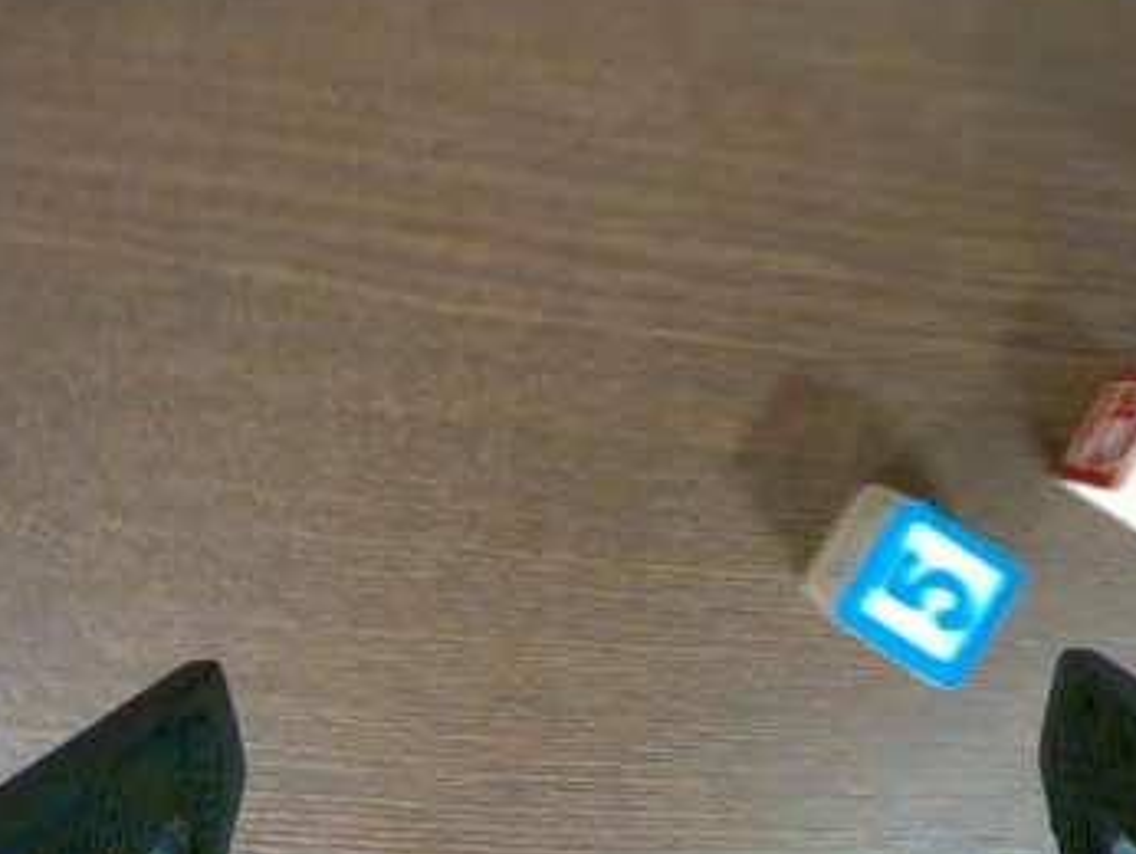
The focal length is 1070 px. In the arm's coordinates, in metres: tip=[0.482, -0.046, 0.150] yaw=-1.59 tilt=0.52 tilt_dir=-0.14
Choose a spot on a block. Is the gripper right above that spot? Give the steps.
Block: pixel (914, 583)
Going straight down, the gripper lands at: (601, 520)
Offset right in the picture ~ 0.064 m
Offset up in the picture ~ -0.009 m
Picture right, in the arm's axes = (cos(yaw), sin(yaw)) = (cos(-1.59), sin(-1.59)) = (-0.019, -1.000)
Picture up, in the arm's axes = (-sin(yaw), cos(yaw)) = (1.000, -0.019)
Move = offset right * picture right + offset up * picture up = 0.064 * (-0.019, -1.000) + (-0.009) * (1.000, -0.019) = (-0.010, -0.064) m
Goal = tip + move = (0.482, -0.046) + (-0.010, -0.064) = (0.472, -0.110) m
Length of the move = sqrt((-0.010)**2 + (-0.064)**2) = 0.065 m
Lined up (within 0.02 m)? 0.065 >= 0.02, so no
